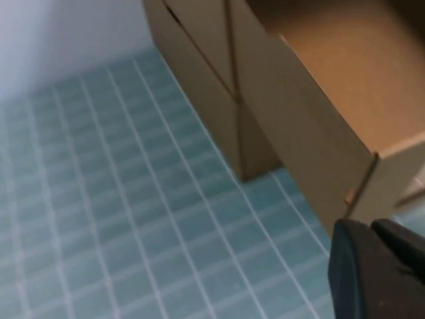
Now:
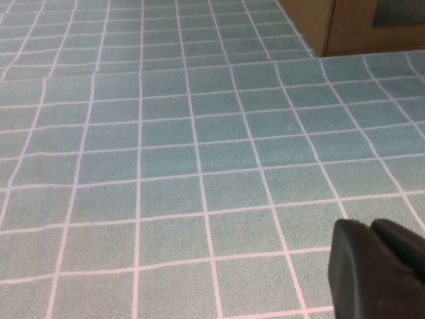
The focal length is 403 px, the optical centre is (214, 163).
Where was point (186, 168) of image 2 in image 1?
out of view
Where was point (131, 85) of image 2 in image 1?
[94, 266]
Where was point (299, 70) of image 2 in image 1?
[229, 204]
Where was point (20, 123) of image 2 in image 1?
out of view
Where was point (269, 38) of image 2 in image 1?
[195, 164]
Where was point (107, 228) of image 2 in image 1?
out of view
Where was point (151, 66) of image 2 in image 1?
[103, 234]
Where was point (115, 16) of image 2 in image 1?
[48, 164]
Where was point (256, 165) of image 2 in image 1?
out of view
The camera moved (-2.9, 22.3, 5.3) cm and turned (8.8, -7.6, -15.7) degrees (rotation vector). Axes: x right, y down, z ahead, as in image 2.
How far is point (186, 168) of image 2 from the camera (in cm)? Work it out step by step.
In image 1: out of view, so can't triangulate
Depth ≈ 29.7 cm
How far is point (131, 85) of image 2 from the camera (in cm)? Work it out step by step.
In image 1: (94, 266)
Lens distortion: small
Corrected for the turn = (94, 266) rotated by (-8.8, 7.6, 15.7) degrees = (114, 299)
Shift in y = 299 − 85 = 214 px
Pixels from centre = 299 − 163 = 136 px
Depth = (focal length × move down − pixels from centre × move ahead) ÷ shift = (403 × 22.3 − 136 × 5.3) ÷ 214 = (8986.9 − 720.8) ÷ 214 = 8266.1 ÷ 214 = 38.6 cm
